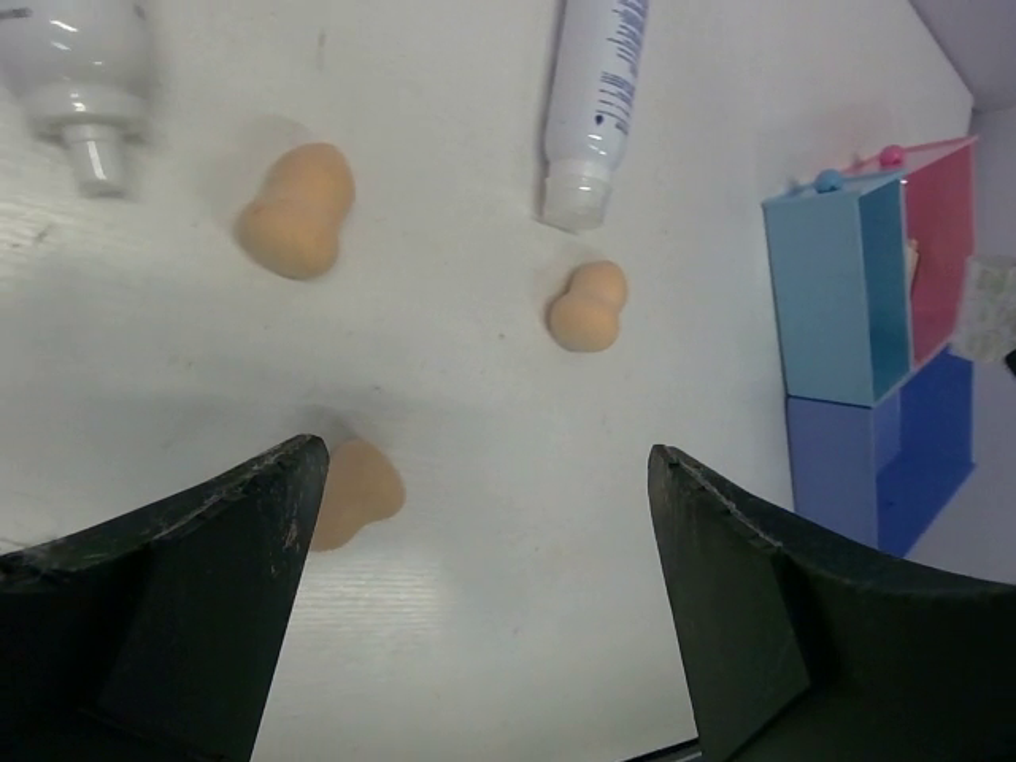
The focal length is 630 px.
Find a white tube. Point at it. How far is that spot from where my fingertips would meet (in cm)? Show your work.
Where the fingertips would meet: at (482, 456), depth ≈ 14.9 cm
White tube: at (600, 32), depth ≈ 31.2 cm
Ahead = object depth − fingertip depth = 31.2 − 14.9 = 16.3 cm
Right of the fingertips ≈ 5.3 cm
Down from the fingertips ≈ -19.5 cm
Distance = √(ahead² + right² + down²) = √(16.3² + 5.3² + (-19.5)²) = 26.0 cm
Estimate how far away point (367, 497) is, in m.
0.267
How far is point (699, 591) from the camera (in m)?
0.109
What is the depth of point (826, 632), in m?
0.066
